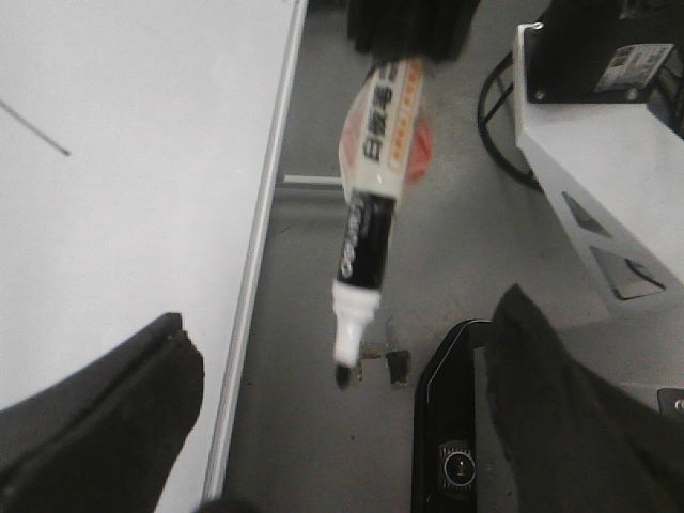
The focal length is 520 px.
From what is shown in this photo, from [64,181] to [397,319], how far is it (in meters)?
0.886

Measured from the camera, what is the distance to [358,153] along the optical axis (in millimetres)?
161

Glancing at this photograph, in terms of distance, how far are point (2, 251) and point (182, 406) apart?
0.279m

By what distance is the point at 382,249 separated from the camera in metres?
0.159

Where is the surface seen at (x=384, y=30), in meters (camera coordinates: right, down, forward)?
(0.012, -0.059, 0.152)

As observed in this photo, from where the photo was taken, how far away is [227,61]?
0.493m

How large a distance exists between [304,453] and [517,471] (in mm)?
1002

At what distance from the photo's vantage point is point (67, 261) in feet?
1.117

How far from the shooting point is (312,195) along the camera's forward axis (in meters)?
1.268

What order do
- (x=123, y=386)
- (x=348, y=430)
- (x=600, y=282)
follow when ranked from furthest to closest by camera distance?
(x=348, y=430) > (x=600, y=282) > (x=123, y=386)

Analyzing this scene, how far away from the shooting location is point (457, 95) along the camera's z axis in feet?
4.688

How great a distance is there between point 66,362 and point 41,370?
1.6 centimetres

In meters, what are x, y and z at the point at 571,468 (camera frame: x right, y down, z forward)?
(0.034, 0.036, 0.080)

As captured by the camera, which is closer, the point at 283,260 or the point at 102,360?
the point at 102,360

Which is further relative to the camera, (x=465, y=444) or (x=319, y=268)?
(x=319, y=268)

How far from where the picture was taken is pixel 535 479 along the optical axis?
0.092 m

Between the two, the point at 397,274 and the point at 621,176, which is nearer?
the point at 621,176

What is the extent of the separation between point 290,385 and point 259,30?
75.0 cm

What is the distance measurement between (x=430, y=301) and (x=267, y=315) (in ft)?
1.181

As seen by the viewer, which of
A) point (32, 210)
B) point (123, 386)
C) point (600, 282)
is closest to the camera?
point (123, 386)

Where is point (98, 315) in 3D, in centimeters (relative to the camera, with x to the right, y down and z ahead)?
(-16.3, 5.5, 35.2)

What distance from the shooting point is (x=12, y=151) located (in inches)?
12.81

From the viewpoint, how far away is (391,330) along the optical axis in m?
1.139
